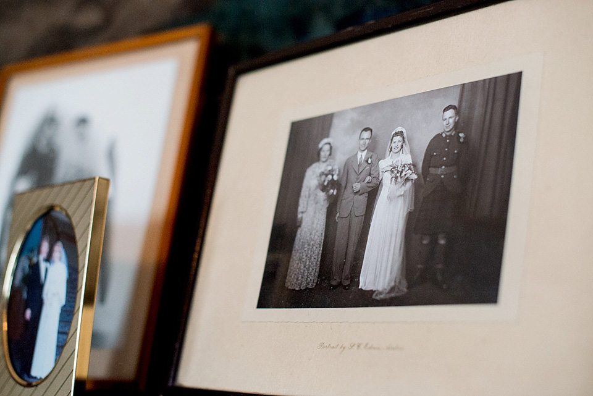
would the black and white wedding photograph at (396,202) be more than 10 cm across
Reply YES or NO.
YES
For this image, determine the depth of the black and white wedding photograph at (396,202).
56.8 cm
